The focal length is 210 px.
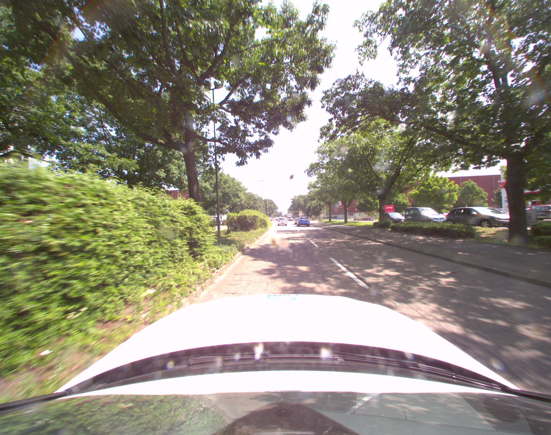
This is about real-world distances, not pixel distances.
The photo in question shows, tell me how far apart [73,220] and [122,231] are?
53cm

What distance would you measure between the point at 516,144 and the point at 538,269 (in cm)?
659

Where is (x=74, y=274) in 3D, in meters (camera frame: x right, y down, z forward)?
(-2.39, 0.68, 2.41)

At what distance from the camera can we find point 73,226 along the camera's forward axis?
2.44m

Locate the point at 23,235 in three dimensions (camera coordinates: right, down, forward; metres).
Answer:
(-2.54, 0.19, 2.05)

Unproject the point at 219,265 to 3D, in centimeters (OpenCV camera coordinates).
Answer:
(-167, 134, 572)

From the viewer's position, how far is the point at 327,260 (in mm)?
7128

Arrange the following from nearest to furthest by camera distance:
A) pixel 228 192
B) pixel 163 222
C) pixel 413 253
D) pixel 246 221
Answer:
1. pixel 163 222
2. pixel 413 253
3. pixel 246 221
4. pixel 228 192

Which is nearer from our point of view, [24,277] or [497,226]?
[24,277]

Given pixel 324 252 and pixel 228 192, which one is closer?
pixel 324 252

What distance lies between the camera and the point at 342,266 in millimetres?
6209

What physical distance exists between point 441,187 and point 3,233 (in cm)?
3692

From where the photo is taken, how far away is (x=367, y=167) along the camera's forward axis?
55.9ft

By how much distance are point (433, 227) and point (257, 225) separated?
12.7 m

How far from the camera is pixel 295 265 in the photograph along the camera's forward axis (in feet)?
21.2

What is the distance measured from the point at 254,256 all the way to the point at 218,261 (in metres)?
2.38

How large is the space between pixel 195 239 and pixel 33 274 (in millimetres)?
3733

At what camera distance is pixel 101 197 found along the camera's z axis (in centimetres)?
287

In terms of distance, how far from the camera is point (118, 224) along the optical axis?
296cm

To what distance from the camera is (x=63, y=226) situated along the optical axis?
2.33 m

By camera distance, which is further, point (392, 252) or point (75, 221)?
point (392, 252)

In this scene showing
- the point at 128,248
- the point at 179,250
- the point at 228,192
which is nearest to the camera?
the point at 128,248

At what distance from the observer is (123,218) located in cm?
298
